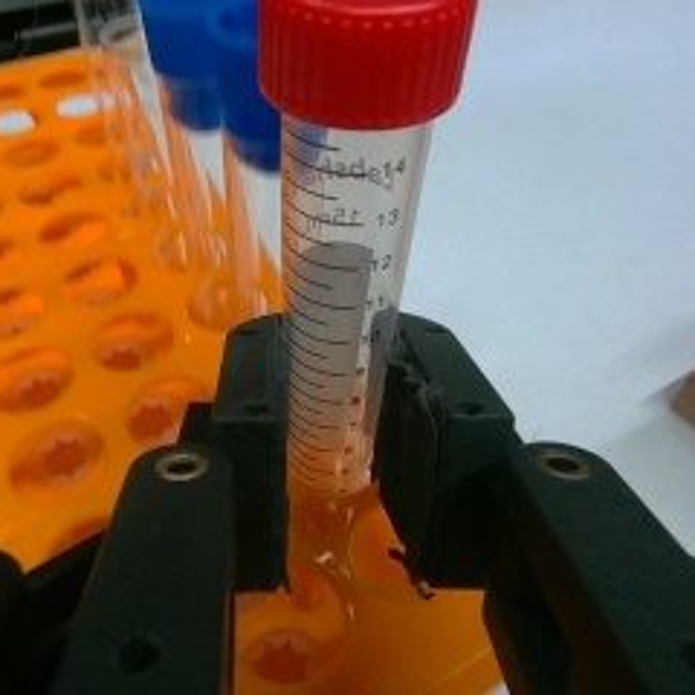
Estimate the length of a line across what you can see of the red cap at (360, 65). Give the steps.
True size ≈ 1.8 cm
Edges: (262, 65), (461, 65)
Apparent size = 461 − 262 = 199 px
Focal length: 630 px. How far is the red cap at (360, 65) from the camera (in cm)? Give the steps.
Depth = focal length × true size / apparent size = 630 × 1.8 / 199 = 5.7 cm
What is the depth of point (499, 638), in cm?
7.1
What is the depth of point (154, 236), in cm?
16.0
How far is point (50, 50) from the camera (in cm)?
177.0
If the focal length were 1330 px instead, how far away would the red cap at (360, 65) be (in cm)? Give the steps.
Depth = focal length × true size / apparent size = 1330 × 1.8 / 199 = 12.0 cm
